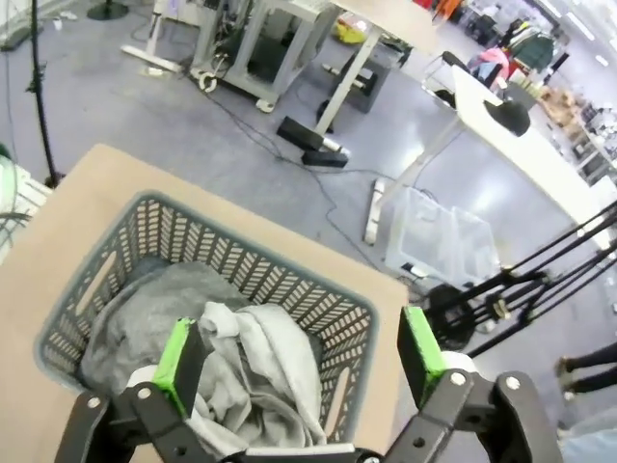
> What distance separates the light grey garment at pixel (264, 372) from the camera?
0.326 metres
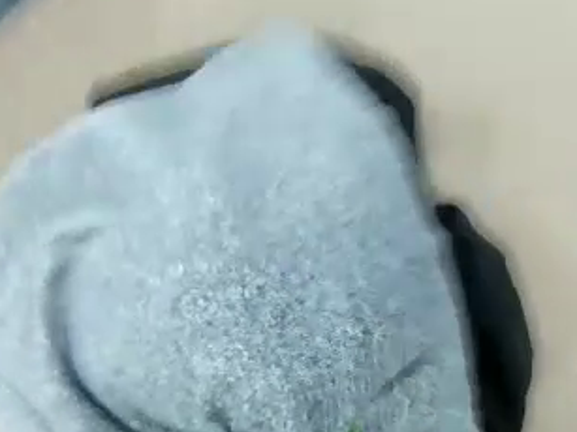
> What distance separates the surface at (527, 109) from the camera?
0.323 metres
